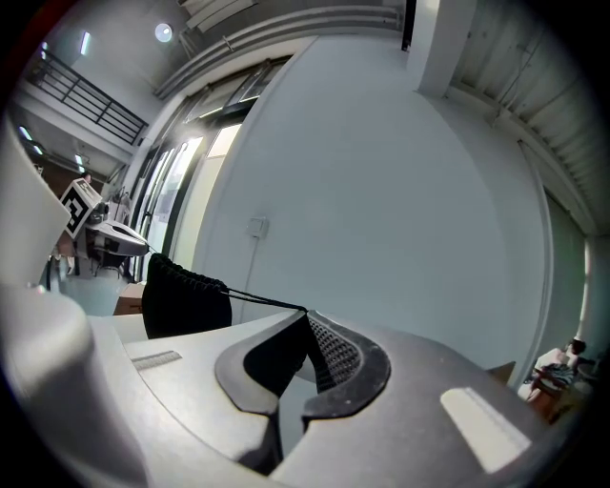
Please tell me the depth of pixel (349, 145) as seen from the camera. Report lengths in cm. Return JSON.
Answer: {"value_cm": 60}
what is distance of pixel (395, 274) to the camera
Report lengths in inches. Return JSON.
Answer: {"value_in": 19}
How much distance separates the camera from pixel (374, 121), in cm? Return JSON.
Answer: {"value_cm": 59}
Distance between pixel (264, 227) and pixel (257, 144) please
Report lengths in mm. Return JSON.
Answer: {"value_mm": 528}
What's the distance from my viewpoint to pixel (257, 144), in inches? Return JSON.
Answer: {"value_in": 29}
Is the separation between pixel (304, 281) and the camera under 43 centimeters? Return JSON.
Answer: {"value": false}
